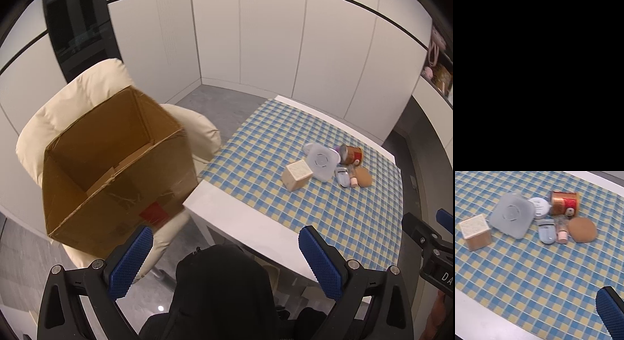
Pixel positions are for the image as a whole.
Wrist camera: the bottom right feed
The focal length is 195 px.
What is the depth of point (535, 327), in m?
0.299
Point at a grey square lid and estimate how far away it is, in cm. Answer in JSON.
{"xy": [512, 215], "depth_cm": 38.8}
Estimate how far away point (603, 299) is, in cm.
9.2
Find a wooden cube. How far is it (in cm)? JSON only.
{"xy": [475, 232], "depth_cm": 34.9}
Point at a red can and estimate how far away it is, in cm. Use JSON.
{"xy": [564, 202], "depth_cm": 39.6}
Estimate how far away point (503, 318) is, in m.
0.309
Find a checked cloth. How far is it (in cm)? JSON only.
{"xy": [528, 283], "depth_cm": 34.6}
